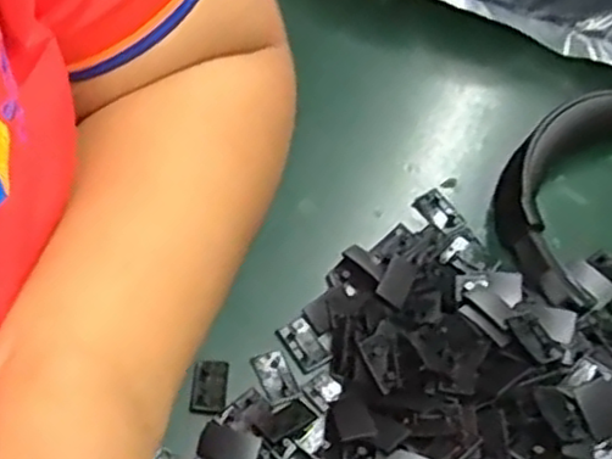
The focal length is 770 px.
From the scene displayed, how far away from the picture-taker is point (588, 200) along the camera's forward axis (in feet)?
1.509

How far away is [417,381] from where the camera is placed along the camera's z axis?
352mm

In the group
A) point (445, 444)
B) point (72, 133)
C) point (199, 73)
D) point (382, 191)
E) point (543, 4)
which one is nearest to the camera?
point (72, 133)

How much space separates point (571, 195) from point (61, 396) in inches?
13.81

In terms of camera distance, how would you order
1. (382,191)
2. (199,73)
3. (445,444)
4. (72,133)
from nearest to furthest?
(72,133) → (199,73) → (445,444) → (382,191)

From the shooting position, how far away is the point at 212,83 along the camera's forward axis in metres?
0.291

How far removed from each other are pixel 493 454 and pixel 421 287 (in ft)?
0.291

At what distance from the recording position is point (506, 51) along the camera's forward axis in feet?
1.650

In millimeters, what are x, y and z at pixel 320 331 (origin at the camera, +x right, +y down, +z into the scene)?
(6, 50, 375)

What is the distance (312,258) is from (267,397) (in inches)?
3.09

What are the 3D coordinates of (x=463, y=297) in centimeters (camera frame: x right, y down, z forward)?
(7.2, 3.3, 38.0)

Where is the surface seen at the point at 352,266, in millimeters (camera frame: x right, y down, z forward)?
(21, 19, 390)

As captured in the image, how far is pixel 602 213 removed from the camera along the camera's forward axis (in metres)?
0.456

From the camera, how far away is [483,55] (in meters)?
0.509

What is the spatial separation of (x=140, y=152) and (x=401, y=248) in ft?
0.591

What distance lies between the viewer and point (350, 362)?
35.8 centimetres

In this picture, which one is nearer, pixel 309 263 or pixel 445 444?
pixel 445 444

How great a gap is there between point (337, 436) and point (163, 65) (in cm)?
17.0

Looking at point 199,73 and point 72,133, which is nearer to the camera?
point 72,133

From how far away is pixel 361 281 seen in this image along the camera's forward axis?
38.8 centimetres

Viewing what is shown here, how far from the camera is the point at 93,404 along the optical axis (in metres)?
0.180

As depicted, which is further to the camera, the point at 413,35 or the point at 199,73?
the point at 413,35

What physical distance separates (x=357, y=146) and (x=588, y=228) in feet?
0.422
